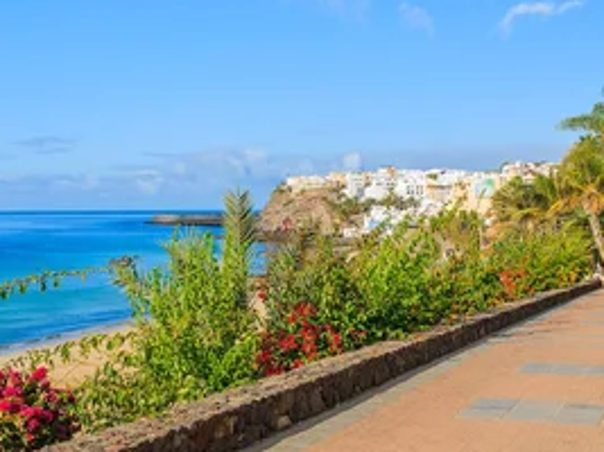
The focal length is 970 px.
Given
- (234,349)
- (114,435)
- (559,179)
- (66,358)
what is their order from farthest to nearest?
(559,179)
(234,349)
(66,358)
(114,435)

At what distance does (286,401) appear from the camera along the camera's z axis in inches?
370

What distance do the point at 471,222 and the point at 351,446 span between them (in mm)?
12585

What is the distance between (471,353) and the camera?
15.2m

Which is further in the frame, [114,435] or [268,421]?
[268,421]

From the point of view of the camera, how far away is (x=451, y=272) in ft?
59.1

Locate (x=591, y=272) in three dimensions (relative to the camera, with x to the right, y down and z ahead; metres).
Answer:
(12.49, 2.01, 42.39)

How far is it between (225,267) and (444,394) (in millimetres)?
2978

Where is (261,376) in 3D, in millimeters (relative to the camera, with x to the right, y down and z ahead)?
(-459, 1683, 10835)

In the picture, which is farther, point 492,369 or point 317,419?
point 492,369

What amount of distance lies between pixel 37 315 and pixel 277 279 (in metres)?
30.0

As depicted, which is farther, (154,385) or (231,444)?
(154,385)

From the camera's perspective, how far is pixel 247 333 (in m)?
11.0

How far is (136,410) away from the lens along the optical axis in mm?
9274

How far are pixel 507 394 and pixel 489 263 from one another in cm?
1075

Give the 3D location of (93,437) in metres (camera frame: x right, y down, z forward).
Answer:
(-1.56, 1.59, 7.23)

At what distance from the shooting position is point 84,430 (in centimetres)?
840

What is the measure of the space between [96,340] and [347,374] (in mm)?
2901

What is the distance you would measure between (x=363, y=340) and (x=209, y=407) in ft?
16.8

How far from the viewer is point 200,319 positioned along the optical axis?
1050 cm

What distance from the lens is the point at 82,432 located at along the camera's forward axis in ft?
26.6

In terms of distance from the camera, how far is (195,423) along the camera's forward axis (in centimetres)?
772

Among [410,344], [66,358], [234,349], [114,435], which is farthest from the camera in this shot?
[410,344]
